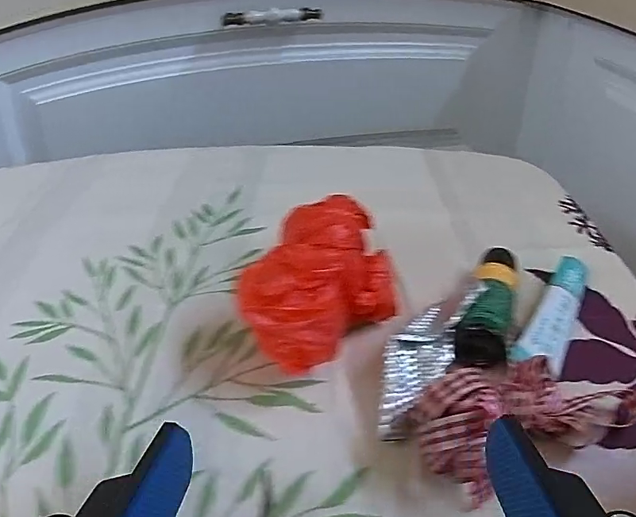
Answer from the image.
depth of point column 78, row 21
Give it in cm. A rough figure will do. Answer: 46 cm
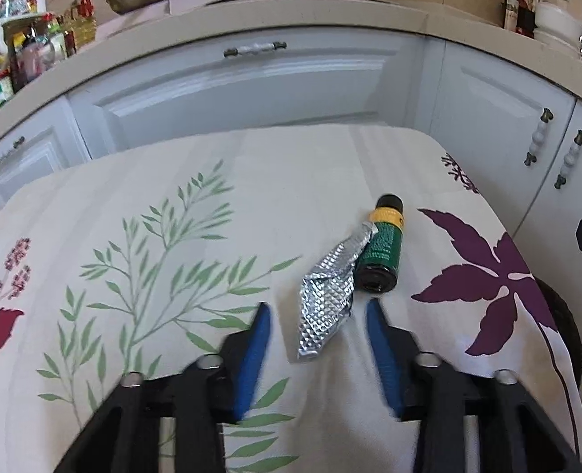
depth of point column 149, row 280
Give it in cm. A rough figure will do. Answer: 16 cm
